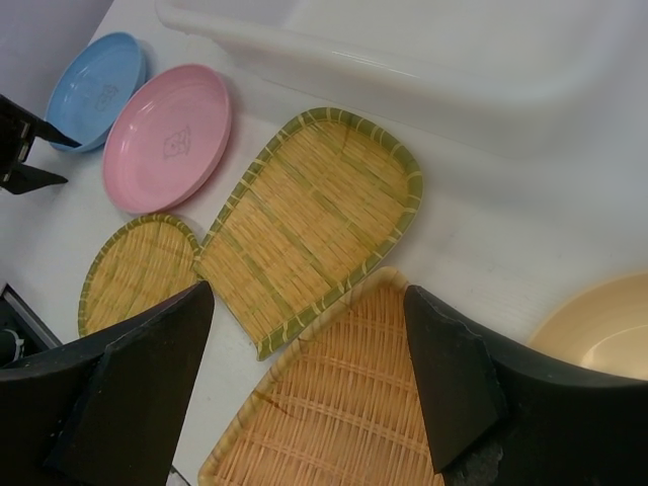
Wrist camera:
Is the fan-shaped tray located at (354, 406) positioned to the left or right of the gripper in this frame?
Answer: right
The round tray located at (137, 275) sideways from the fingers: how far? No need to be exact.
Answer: 0.21 m left
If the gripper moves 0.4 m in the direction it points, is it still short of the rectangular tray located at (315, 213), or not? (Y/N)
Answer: N
